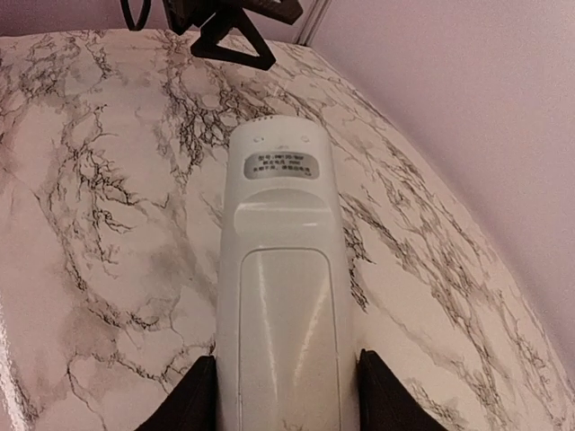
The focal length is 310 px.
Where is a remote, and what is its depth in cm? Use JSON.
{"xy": [280, 270], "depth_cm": 9.1}
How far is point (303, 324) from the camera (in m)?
0.083
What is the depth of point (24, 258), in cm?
16.7
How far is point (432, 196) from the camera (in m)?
0.433
